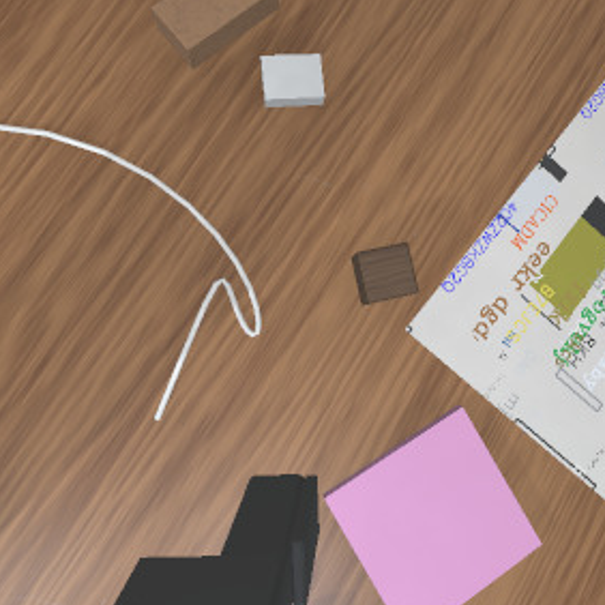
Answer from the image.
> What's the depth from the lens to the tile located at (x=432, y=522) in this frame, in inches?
13.8
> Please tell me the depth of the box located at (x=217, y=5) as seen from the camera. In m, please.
0.338
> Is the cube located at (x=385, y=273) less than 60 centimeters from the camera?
Yes
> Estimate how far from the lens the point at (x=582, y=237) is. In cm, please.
37.1
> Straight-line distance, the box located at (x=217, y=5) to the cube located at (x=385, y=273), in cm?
16.2
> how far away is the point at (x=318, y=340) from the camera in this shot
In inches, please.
14.2
